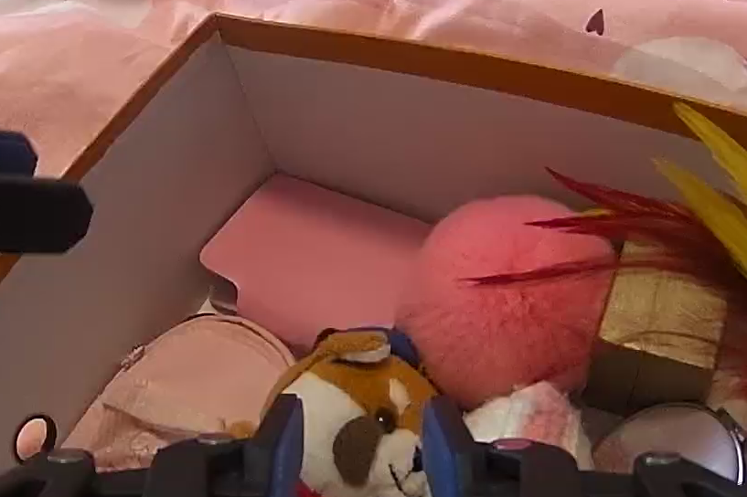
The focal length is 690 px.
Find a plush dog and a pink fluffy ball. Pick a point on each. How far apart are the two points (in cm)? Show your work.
Plush dog: pixel (376, 418), depth: about 21.1 cm
Pink fluffy ball: pixel (499, 292), depth: about 22.2 cm
Offset in the image plane: about 5.6 cm
Depth offset = 22.2 - 21.1 = 1.1 cm
Straight-line distance = sqrt(offset in the image plane^2 + depth offset^2) = sqrt(5.6^2 + 1.1^2) = 5.7 cm
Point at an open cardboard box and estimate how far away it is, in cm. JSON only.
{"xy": [229, 144], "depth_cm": 31.6}
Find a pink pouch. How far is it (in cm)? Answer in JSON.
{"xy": [185, 375], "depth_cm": 26.9}
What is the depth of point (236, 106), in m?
0.310
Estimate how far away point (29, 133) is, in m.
0.378
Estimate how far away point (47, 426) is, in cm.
25.3
